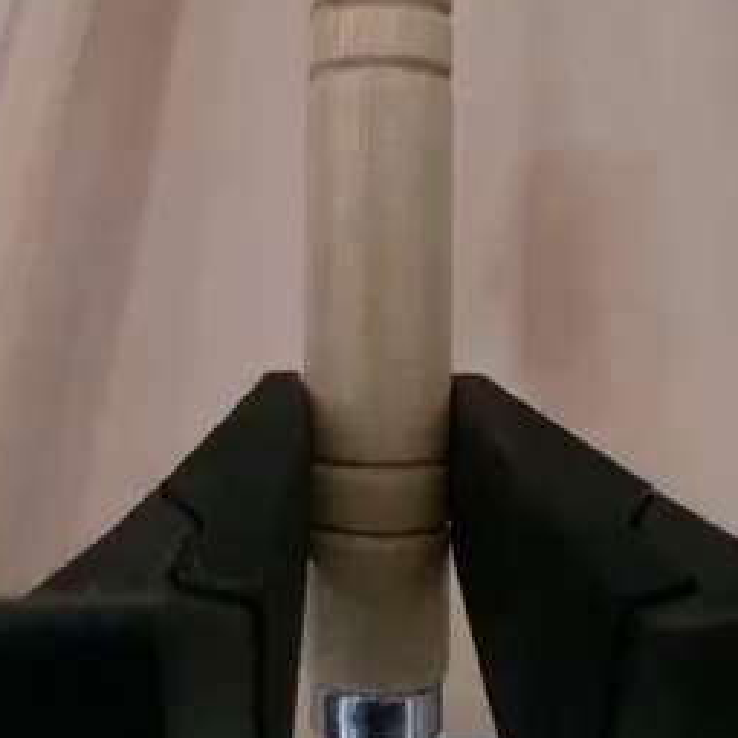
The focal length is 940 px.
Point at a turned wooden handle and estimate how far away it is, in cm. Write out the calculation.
Pixel: (380, 169)
Edge pixels: (306, 289), (451, 291)
Size in the image = √((451 − 306)² + (291 − 289)²) = 145 px
True size ≈ 1.5 cm
Distance = focal length × true size / size in the image = 940 × 1.5 / 145 = 9.7 cm
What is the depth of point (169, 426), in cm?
24.1
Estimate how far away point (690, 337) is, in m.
0.27
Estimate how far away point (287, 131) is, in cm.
28.1
